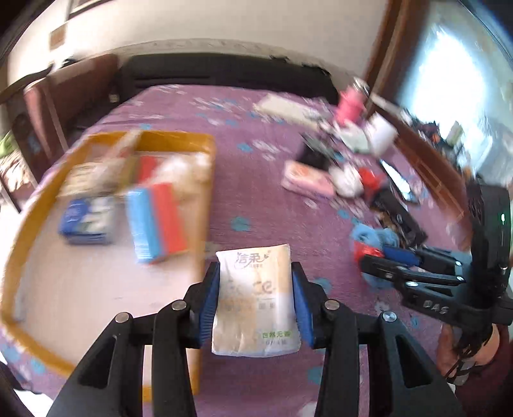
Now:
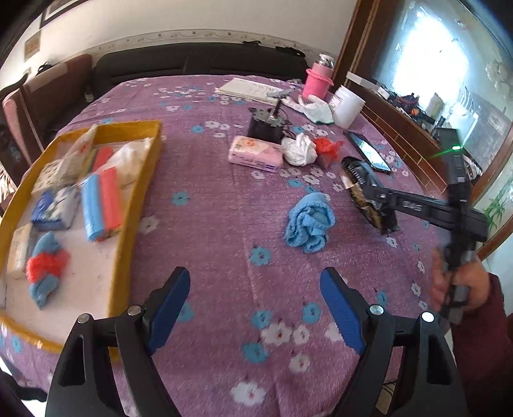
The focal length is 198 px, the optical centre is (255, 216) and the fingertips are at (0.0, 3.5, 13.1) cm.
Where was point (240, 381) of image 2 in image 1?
[307, 403]
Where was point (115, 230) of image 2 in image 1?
[175, 253]
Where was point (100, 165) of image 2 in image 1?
[147, 176]
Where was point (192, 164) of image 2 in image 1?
[245, 186]
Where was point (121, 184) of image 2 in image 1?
[178, 202]
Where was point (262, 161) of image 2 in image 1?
[315, 190]
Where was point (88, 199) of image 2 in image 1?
[143, 216]
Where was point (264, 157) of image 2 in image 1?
[318, 186]
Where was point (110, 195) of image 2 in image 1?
[169, 214]
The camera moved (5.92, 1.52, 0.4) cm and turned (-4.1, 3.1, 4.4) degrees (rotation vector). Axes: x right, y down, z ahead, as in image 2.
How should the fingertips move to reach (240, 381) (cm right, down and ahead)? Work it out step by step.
In image 1: (307, 403)
Lens distortion: too large to triangulate
Depth ≈ 11.4 cm
Right of the camera ≈ -1.2 cm
Down from the camera ≈ 13.0 cm
From the fingertips = (right, down, depth) − fingertips = (-1.2, 13.0, 11.4) − (0.0, 3.5, 13.1) = (-1.2, 9.5, -1.7) cm
Between the fingers? no
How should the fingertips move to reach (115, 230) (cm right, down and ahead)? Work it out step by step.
In image 1: (175, 253)
Lens distortion: too large to triangulate
Depth ≈ 16.3 cm
Right of the camera ≈ -14.2 cm
Down from the camera ≈ 1.5 cm
From the fingertips = (right, down, depth) − fingertips = (-14.2, 1.5, 16.3) − (0.0, 3.5, 13.1) = (-14.2, -2.0, 3.2) cm
Between the fingers? no
